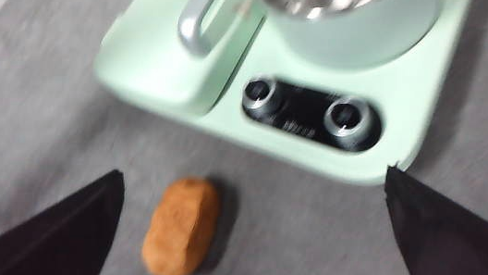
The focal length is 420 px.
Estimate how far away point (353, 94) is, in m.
0.36
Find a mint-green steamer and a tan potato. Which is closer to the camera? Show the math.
Mint-green steamer: at (145, 64), depth: about 43.3 cm
Tan potato: at (179, 235), depth: about 37.0 cm
Compare the depths: 37.0 < 43.3
Answer: tan potato
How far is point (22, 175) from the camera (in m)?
0.55
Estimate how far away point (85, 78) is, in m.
0.61
